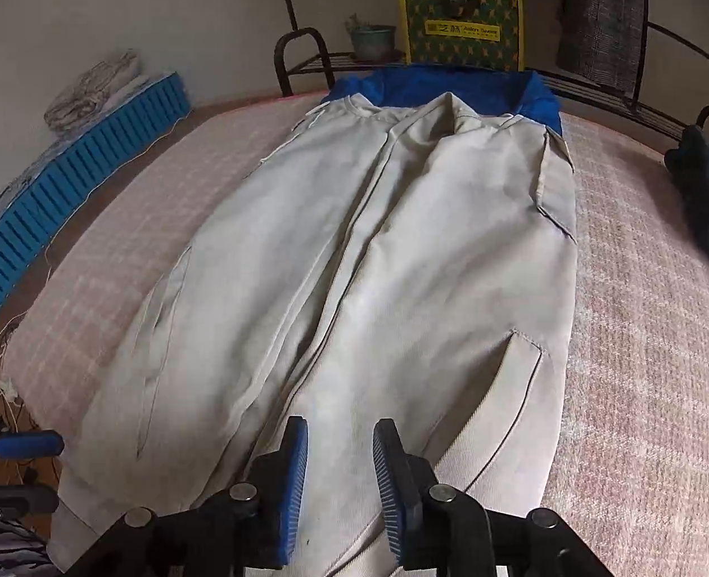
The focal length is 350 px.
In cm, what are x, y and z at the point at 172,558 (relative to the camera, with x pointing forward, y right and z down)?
(5.2, -4.0, 5.9)

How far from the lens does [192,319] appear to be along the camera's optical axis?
0.658 feet

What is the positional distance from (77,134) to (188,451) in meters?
1.99

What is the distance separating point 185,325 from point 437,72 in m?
0.51

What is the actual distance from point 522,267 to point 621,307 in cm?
7.8

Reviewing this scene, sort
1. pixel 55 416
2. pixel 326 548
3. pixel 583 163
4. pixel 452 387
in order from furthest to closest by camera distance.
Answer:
pixel 583 163 → pixel 55 416 → pixel 452 387 → pixel 326 548

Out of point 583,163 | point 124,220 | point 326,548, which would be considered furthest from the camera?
point 124,220

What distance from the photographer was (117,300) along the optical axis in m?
0.28

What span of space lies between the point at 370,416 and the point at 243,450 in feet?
0.23

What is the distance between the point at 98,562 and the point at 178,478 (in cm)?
12.5

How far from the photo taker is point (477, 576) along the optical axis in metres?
0.04

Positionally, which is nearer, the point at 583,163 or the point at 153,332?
the point at 153,332

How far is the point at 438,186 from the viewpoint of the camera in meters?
0.25

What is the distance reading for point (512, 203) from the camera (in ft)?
0.77

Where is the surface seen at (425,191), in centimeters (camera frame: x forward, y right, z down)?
(24.9, 5.3, -7.3)

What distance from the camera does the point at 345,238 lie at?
22.8 centimetres

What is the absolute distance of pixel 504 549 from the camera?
0.06 metres

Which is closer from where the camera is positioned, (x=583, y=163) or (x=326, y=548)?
(x=326, y=548)

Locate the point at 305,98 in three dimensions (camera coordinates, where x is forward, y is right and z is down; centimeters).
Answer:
(53.8, -7.9, -33.4)

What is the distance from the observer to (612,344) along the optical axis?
165 millimetres

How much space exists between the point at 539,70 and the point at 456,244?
3.448 feet

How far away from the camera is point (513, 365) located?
0.525ft

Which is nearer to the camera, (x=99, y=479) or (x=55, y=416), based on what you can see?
(x=99, y=479)
